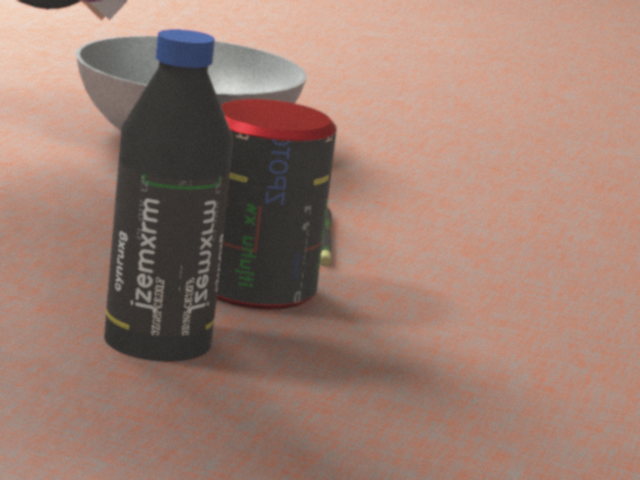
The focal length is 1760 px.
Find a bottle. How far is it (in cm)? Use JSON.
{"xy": [170, 208], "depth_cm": 91.9}
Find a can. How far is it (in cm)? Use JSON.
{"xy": [275, 203], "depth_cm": 101.2}
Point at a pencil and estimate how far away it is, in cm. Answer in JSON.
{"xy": [327, 240], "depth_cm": 114.8}
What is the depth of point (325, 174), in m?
1.03
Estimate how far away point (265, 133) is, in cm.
100.0
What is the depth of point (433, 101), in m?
1.57
